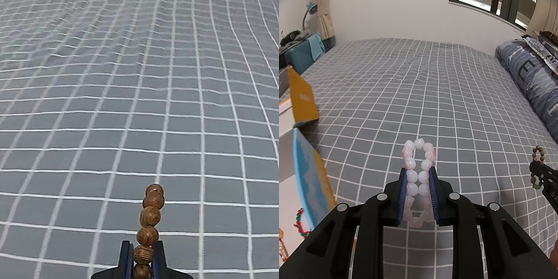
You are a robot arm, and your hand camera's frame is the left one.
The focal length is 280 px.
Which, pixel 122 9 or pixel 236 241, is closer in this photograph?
pixel 236 241

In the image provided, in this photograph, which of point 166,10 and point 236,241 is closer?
point 236,241

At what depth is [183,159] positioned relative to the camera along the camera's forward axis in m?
0.321

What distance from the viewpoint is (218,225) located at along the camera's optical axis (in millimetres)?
253

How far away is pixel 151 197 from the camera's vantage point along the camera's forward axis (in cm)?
11.5

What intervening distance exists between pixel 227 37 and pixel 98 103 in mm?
370

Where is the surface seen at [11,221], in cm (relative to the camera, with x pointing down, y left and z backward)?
(8.2, 13.6, -25.8)

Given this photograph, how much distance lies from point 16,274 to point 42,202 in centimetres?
8.5

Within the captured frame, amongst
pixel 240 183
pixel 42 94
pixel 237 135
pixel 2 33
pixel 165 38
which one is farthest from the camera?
pixel 2 33

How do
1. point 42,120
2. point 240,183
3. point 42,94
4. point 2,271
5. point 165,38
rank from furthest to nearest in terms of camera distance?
1. point 165,38
2. point 42,94
3. point 42,120
4. point 240,183
5. point 2,271

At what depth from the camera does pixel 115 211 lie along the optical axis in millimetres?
268

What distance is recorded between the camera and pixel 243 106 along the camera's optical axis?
0.401 m

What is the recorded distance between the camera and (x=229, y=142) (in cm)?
34.0

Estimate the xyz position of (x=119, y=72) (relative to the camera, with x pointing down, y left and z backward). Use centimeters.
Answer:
(-11.8, 3.5, -47.3)

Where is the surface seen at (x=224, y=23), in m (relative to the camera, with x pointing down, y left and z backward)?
(-0.306, -0.214, -0.641)

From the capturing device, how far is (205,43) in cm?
56.3

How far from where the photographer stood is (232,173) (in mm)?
301

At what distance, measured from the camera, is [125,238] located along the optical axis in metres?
0.245

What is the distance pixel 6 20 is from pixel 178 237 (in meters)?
0.807

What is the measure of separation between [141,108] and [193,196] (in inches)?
6.54

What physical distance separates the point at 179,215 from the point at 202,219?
2.4 centimetres

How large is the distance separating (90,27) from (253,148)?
1.605 ft

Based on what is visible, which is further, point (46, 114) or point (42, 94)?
point (42, 94)
